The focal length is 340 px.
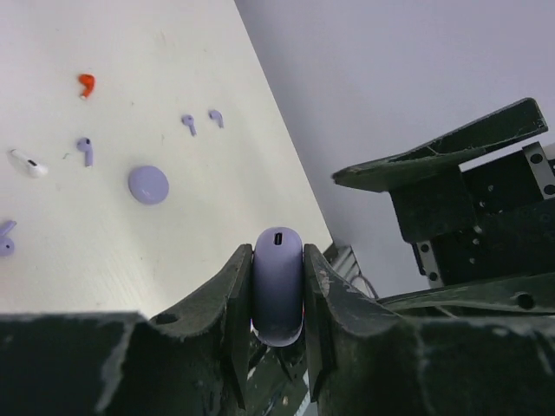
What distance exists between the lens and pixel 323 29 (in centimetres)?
74.6

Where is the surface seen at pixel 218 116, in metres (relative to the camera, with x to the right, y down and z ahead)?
(-0.109, -0.155, 0.579)

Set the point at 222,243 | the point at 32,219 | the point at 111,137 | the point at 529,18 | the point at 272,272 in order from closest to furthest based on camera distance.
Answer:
the point at 272,272 → the point at 32,219 → the point at 111,137 → the point at 222,243 → the point at 529,18

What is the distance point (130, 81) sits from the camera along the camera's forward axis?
451 millimetres

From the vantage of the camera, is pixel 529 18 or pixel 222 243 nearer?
pixel 222 243

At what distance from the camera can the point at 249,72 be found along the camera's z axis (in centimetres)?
71.4

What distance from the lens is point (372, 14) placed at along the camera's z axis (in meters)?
0.693

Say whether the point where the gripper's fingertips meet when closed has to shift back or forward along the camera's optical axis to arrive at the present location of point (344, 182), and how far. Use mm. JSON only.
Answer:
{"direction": "forward", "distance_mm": 49}

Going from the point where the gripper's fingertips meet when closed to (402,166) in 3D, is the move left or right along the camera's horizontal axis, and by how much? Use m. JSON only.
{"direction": "right", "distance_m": 0.071}

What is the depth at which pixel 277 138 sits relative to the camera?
730 millimetres

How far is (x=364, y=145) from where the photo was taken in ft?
2.556

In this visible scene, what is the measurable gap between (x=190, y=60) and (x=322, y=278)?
56.1 centimetres

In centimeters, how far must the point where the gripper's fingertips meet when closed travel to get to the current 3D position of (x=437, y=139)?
12.0

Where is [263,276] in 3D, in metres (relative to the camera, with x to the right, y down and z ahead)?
(-0.007, 0.026, 0.127)

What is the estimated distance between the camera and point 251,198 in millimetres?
596

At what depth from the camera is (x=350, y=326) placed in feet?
0.207

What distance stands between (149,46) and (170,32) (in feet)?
0.212

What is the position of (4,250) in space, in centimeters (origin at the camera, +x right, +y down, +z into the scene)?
(-23.8, 3.7, 28.7)

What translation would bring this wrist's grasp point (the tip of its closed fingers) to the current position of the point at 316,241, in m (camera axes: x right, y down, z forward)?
(0.075, 0.055, 0.593)

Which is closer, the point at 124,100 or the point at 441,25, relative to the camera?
the point at 124,100

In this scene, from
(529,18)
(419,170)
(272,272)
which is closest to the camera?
(272,272)

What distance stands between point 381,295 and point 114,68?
2.506ft

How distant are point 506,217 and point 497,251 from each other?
21 mm

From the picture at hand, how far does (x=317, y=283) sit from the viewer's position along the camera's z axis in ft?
0.323

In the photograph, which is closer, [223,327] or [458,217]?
[223,327]

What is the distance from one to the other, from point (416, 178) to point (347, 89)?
593 millimetres

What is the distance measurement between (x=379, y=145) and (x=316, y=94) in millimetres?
191
